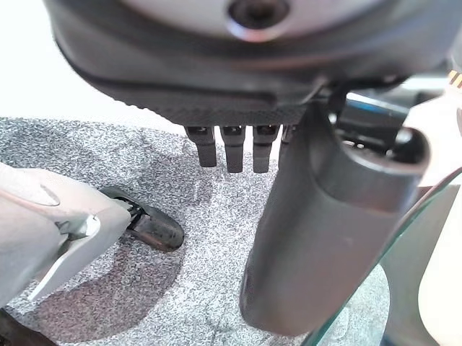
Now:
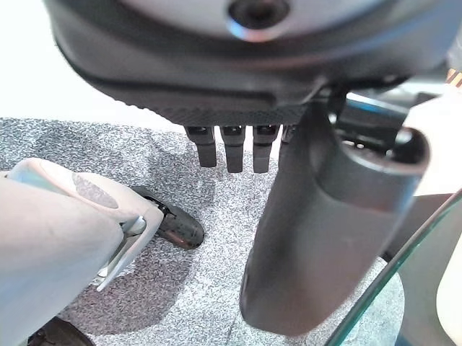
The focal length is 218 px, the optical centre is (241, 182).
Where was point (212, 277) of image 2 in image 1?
[194, 279]
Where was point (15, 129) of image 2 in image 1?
out of view
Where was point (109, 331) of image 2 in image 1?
[83, 340]
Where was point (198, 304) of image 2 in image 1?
[180, 308]
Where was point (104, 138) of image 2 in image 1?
[73, 135]
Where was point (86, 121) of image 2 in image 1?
[53, 118]
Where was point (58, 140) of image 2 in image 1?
[23, 139]
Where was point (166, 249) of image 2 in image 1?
[143, 252]
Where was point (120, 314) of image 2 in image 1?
[95, 322]
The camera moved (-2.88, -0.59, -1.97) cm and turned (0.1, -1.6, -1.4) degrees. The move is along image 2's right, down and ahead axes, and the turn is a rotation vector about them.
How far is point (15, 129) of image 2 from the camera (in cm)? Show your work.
Match in image 1: out of view, so can't triangulate
Depth ≈ 41.0 cm
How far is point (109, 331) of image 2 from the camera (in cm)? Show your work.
Match in image 1: (83, 340)
Lens distortion: small
With the camera's turn undone = (83, 340) rotated by (-0.1, 1.6, 1.4) degrees = (88, 334)
Shift in x = 88 − 109 = -21 px
Pixels from centre = 88 − 241 = -153 px
Depth = (focal length × move right − pixels from centre × move ahead) ÷ shift = (218 × (-2.88) − (-153) × (-1.97)) ÷ (-21) = (-627.84 − 301.41) ÷ (-21) = -929.25 ÷ (-21) = 44.2 cm
